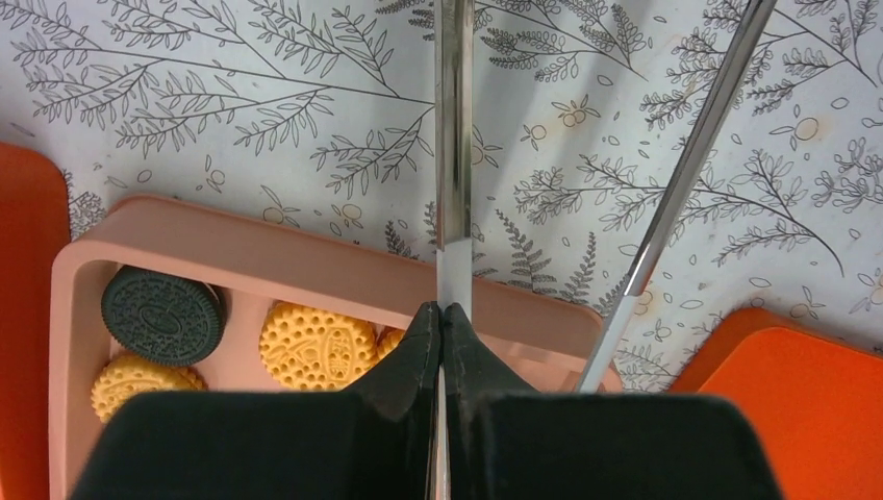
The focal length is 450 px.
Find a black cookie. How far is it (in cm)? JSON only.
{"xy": [160, 307], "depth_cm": 17.3}
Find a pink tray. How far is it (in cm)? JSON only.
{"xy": [271, 263], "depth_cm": 17.3}
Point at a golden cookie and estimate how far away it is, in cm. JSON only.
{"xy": [317, 348], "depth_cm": 18.5}
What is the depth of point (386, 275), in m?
0.187
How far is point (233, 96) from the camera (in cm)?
17.1
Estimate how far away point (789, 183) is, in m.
0.189
